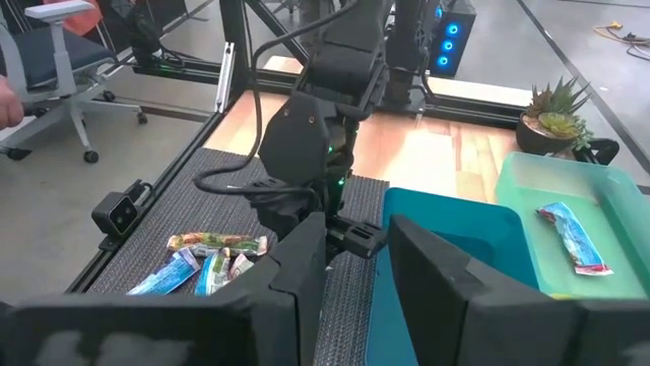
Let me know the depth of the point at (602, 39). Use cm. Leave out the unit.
328.1
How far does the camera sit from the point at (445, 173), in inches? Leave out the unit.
23.5
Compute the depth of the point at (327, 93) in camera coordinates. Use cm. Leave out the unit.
32.2
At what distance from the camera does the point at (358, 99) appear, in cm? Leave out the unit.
31.6
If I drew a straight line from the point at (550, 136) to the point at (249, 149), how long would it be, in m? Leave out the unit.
0.550
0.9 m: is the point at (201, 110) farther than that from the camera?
Yes.
